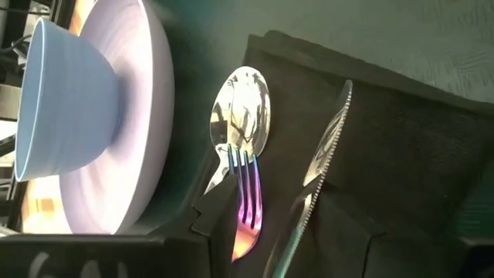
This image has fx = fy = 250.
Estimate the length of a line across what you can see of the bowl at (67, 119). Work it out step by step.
Physical size ≈ 12.1 cm
Edge pixels: (61, 173), (78, 37)
Size in the image = √((78 − 61)² + (173 − 37)²) = 137 px
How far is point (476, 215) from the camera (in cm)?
8.1
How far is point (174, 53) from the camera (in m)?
0.224
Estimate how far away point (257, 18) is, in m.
0.160
